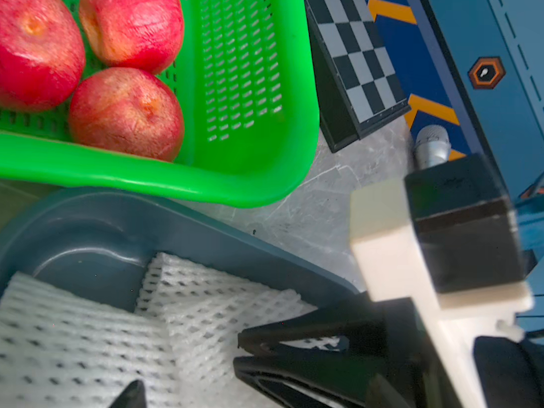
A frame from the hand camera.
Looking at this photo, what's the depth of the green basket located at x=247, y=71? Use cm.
23.8 centimetres.
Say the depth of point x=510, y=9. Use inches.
18.5 inches.
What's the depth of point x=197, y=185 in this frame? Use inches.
5.5 inches.
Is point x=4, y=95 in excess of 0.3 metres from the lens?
No.
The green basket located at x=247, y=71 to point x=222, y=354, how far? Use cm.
17.6 centimetres.
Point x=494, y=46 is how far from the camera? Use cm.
49.2 centimetres.
